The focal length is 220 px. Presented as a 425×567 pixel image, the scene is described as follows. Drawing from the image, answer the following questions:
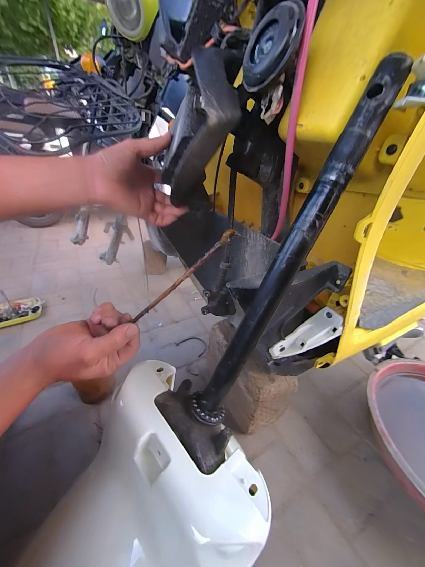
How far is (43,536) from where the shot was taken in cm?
27.4

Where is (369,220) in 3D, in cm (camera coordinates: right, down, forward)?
(13.5, -5.4, 19.3)

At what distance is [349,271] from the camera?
24.8 cm

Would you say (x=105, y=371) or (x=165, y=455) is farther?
(x=105, y=371)

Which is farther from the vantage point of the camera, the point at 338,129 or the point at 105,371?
the point at 105,371

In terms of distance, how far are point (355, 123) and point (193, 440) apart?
0.313 m

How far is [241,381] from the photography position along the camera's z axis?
20.08 inches

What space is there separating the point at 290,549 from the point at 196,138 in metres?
0.678

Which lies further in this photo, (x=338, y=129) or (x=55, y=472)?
(x=55, y=472)

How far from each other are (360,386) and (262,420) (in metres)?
0.391

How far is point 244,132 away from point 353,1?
0.131m

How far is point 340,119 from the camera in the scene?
0.189 metres

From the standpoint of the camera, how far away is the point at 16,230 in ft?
4.537

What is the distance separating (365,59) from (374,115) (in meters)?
0.051

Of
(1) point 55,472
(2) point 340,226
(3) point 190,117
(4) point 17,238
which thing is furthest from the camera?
(4) point 17,238

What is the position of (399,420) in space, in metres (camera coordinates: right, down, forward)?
(0.649, 0.476, 0.778)

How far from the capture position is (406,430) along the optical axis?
2.457 ft

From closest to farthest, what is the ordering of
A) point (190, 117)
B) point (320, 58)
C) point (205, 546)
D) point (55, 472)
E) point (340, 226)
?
point (205, 546), point (320, 58), point (190, 117), point (340, 226), point (55, 472)

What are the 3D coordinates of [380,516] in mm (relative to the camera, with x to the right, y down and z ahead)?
(348, 481, 464)

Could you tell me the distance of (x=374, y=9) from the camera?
0.174 m

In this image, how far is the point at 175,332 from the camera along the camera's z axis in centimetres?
83.5

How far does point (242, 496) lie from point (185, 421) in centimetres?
8.1

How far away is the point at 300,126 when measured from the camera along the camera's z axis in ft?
0.708
